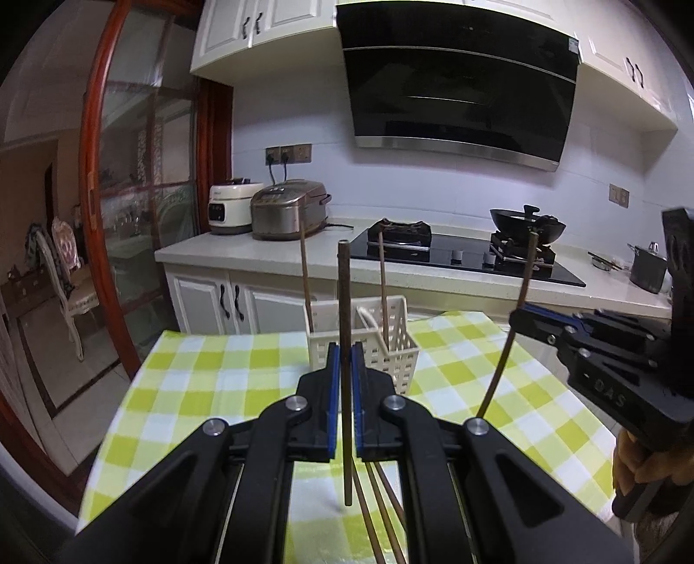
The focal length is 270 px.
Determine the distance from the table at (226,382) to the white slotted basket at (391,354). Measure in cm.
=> Roughly 28.7 centimeters in a straight line.
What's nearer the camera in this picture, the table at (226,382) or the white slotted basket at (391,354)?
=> The white slotted basket is closest.
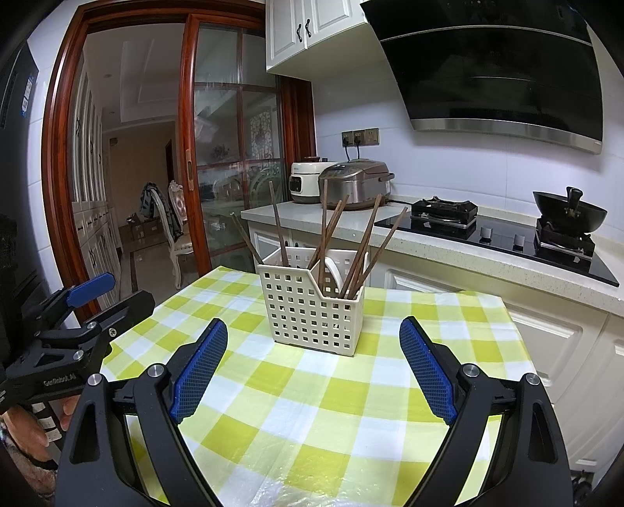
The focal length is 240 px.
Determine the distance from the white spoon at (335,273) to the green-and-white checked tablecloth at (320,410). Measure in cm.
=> Roughly 20.4 centimeters in a straight line.
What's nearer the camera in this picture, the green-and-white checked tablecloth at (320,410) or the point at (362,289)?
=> The green-and-white checked tablecloth at (320,410) is closest.
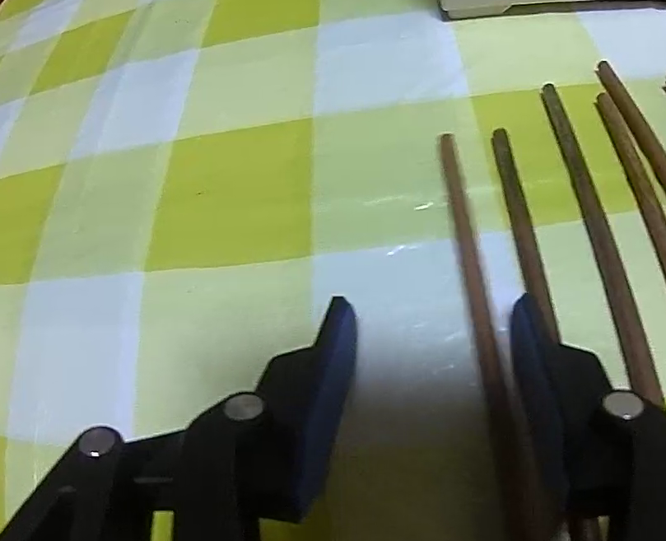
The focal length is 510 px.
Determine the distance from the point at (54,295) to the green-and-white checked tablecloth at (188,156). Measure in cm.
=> Roughly 7.3 centimeters in a straight line.
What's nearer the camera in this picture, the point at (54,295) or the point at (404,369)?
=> The point at (404,369) is closest.
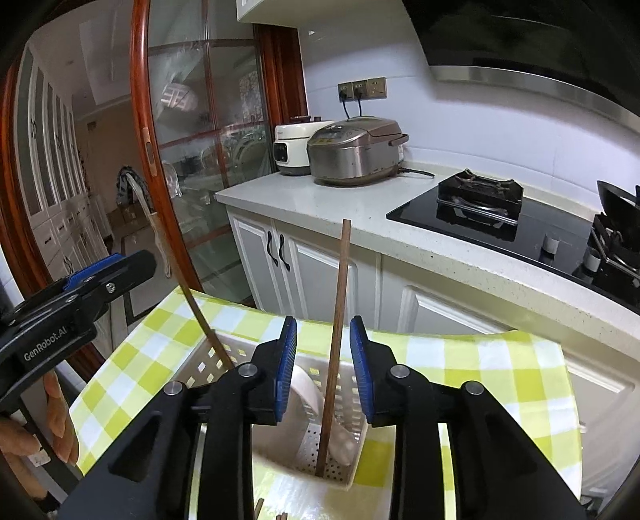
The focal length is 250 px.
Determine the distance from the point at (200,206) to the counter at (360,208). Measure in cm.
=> Roughly 86.1 centimeters in a straight line.
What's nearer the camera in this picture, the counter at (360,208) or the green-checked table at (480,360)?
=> The green-checked table is closest.
